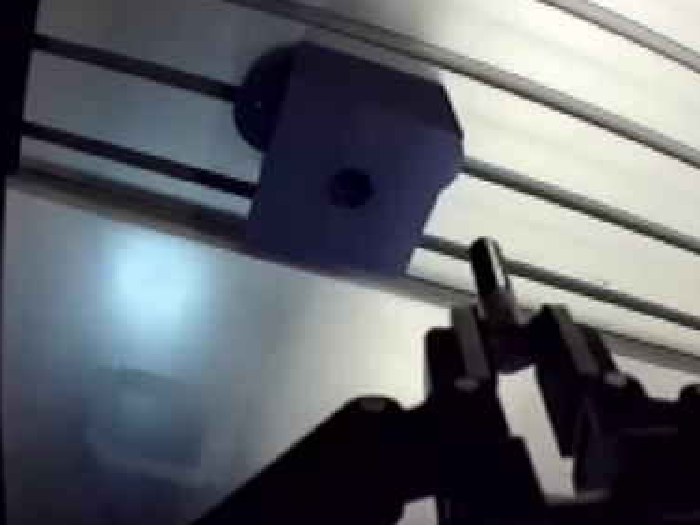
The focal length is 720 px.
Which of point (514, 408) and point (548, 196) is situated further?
point (514, 408)

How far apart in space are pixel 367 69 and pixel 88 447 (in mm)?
321

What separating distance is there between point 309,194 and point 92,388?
0.748 feet

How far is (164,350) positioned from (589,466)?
1.077 feet

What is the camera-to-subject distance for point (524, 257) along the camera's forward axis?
39.8cm

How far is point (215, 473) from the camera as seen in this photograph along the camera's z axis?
0.475 meters

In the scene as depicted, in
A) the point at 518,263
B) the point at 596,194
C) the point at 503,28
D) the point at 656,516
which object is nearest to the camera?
the point at 656,516

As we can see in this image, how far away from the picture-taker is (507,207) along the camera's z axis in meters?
0.382

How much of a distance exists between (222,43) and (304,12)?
4.3cm

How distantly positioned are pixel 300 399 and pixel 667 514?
0.362m

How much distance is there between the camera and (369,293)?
1.303 feet

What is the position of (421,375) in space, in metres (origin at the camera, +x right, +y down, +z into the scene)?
(0.043, 0.068, 0.430)

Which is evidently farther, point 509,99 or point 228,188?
point 228,188

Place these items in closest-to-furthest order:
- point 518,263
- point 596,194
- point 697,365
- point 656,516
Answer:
1. point 656,516
2. point 596,194
3. point 518,263
4. point 697,365

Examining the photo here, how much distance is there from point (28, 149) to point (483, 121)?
24.6 centimetres

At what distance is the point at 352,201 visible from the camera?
0.996ft

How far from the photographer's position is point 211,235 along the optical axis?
15.06 inches

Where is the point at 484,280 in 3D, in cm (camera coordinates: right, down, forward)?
(3.6, 0.5, 19.1)

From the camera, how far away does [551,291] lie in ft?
1.349

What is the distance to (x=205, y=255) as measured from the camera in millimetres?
385

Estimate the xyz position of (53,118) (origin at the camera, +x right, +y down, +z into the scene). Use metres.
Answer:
(-0.159, -0.077, 0.354)

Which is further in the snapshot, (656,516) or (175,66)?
(175,66)

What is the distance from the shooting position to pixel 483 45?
0.335m
